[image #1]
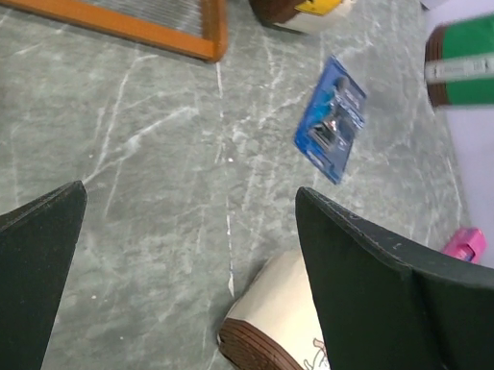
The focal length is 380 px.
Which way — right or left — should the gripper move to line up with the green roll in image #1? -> Right.
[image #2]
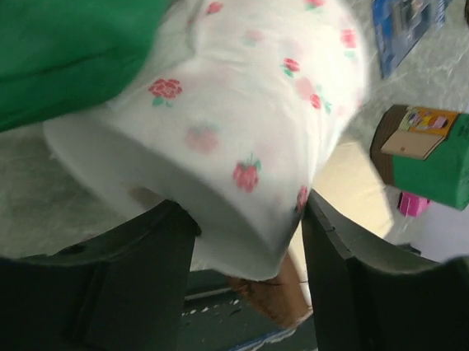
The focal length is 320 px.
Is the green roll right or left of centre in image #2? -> Right.
